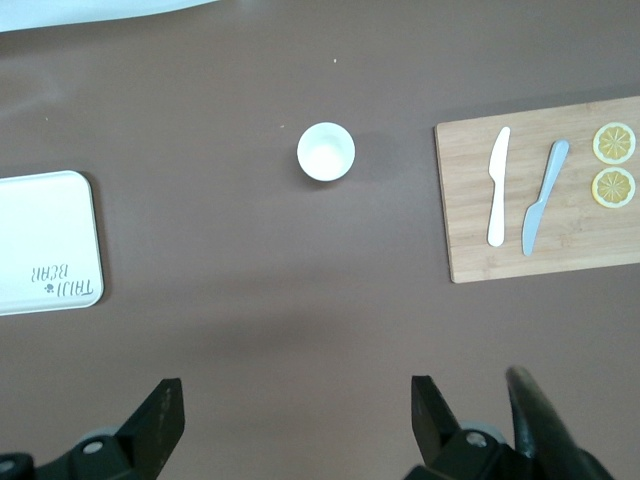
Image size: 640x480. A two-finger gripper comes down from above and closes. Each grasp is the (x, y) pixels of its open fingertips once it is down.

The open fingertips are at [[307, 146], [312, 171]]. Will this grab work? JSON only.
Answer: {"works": false, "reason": "too_narrow"}

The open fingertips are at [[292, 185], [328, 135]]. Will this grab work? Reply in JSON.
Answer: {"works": false, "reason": "finger_hits_object"}

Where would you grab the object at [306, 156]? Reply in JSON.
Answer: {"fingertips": [[298, 166], [356, 147]]}

